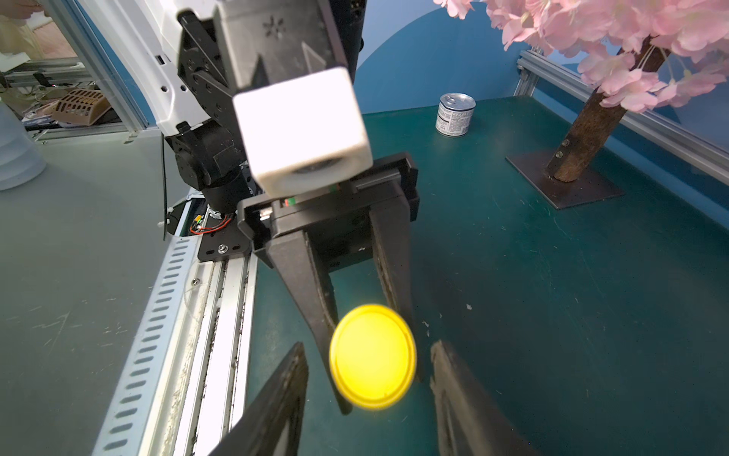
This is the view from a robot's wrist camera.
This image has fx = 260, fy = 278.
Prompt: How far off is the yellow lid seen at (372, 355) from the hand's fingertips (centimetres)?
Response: 0.3 cm

